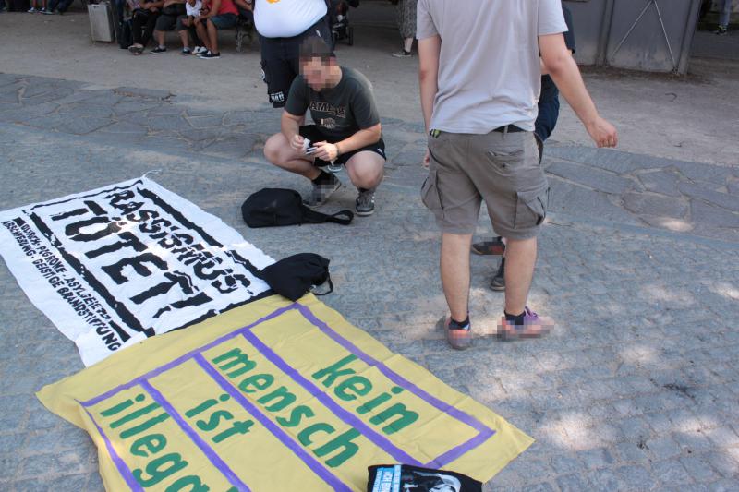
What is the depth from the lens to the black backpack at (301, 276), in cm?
329.9
